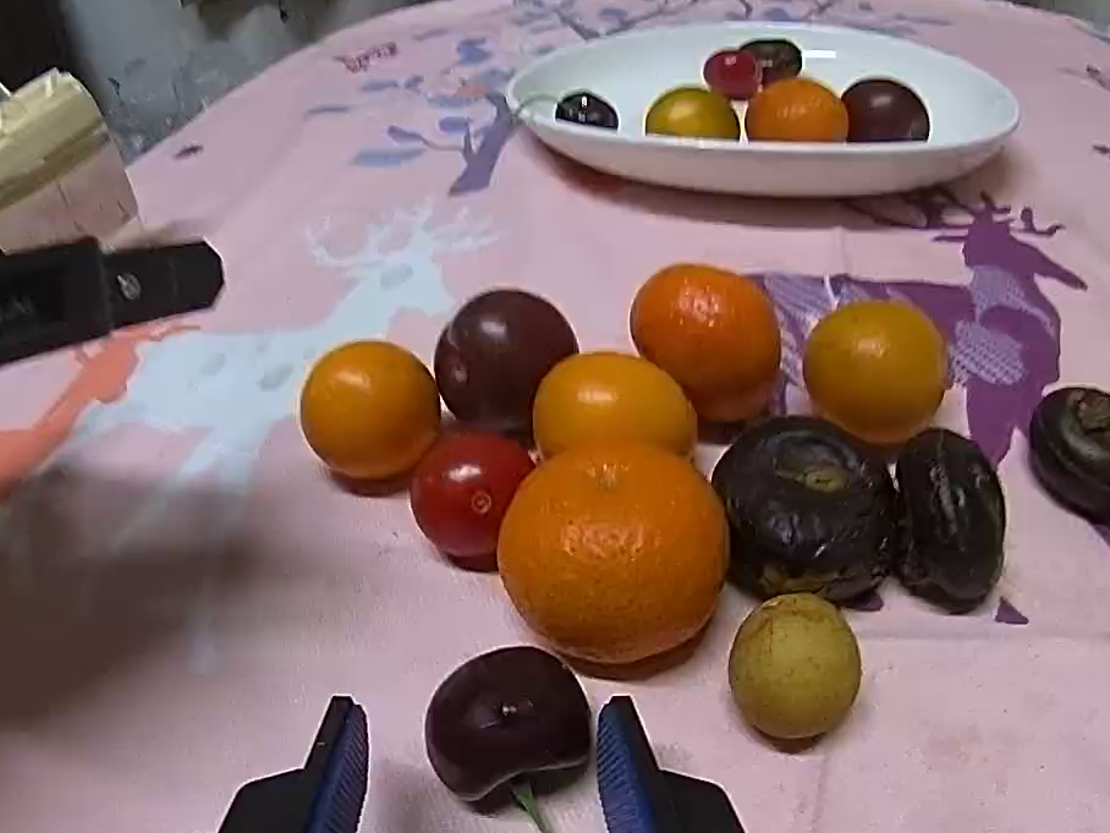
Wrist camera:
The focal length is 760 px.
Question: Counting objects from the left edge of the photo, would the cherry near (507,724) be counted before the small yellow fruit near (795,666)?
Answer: yes

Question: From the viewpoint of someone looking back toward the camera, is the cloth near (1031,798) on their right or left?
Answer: left

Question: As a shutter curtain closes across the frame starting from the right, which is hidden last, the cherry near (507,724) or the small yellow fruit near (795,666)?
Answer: the cherry

